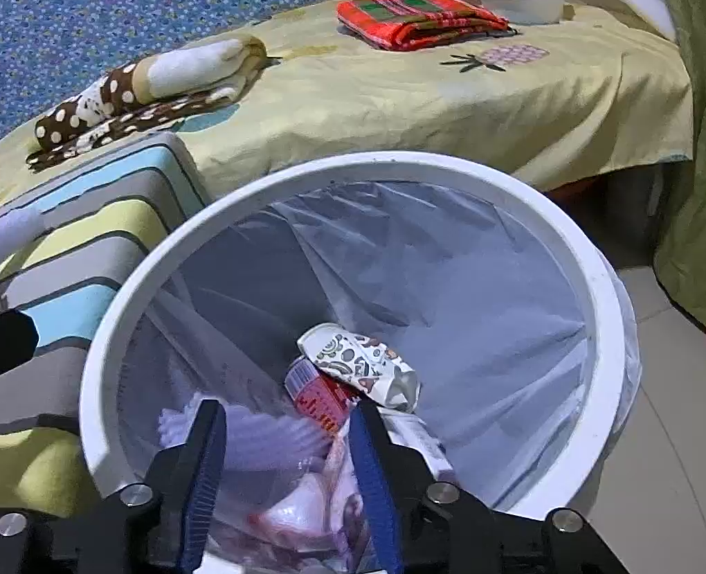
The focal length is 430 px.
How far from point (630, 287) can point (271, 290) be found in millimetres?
795

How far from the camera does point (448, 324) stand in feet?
0.892

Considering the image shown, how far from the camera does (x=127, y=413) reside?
17.1 centimetres

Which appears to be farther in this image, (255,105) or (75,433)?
(255,105)

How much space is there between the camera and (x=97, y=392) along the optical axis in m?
0.160

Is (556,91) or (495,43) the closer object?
(556,91)

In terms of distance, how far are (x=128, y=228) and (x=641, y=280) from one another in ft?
3.029

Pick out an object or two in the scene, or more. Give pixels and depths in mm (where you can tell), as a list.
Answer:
- patterned paper cup (356, 364): 286 mm
- clear plastic cup (315, 500)
- red carton (318, 393): 288 mm

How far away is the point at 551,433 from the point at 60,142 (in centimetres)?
92.0

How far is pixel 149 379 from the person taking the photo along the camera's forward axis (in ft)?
0.659

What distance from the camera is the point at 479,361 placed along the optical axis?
0.766 feet

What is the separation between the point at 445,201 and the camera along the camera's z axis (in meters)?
0.246

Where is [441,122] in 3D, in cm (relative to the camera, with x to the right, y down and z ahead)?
(12.1, -21.1, 51.9)

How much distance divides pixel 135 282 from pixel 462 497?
202 millimetres

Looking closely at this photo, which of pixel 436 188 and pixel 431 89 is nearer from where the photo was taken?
pixel 436 188

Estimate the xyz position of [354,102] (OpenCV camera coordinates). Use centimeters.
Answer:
(0.8, -24.5, 53.4)

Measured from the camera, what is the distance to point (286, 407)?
0.305 metres

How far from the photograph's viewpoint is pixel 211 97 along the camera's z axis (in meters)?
0.647
